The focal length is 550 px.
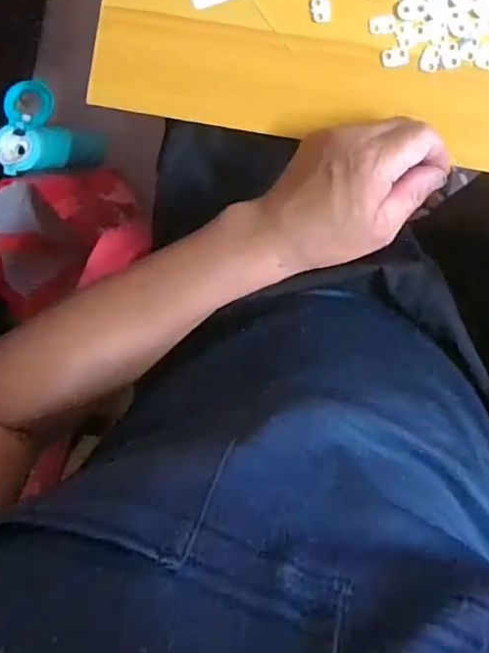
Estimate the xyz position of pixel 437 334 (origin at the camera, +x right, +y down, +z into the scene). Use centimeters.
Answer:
(15.6, 0.2, 43.7)

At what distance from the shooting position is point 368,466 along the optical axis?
0.318m

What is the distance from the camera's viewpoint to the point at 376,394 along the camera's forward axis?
35.5 cm

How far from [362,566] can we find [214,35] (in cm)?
32.8

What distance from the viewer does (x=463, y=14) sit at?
1.069 ft

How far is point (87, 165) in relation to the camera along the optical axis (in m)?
0.865

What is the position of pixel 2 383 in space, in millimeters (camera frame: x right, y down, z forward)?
(-133, 23, 358)

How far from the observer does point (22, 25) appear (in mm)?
777

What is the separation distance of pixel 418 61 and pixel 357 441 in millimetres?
254

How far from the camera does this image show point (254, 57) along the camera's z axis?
363mm

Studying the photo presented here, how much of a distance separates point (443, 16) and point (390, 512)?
0.312 metres

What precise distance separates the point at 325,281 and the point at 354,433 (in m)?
0.148

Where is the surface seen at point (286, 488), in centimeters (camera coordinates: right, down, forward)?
(2.4, 7.0, 29.3)

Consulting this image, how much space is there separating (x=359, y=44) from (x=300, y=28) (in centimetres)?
4.5

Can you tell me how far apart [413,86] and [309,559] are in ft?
0.955

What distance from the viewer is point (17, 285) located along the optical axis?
2.537 ft

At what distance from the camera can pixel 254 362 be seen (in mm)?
387

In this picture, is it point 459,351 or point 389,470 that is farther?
point 459,351

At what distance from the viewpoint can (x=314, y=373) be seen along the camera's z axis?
0.367 metres
